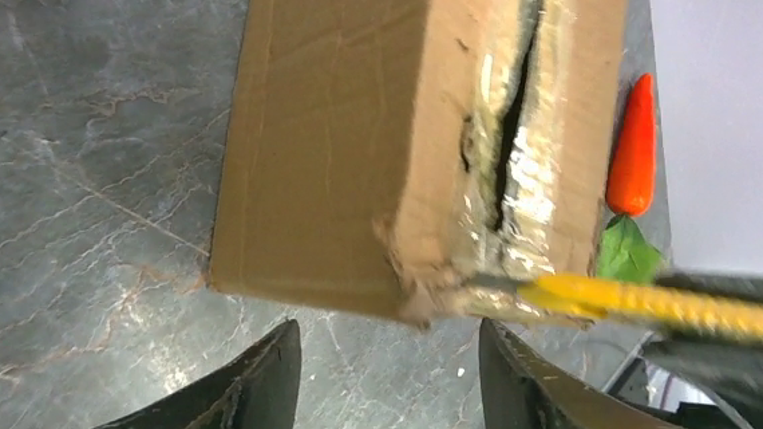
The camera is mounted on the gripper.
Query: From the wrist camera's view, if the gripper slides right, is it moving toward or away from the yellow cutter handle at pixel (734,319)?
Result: toward
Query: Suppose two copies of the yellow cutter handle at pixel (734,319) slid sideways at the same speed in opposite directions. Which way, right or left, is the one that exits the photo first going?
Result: right
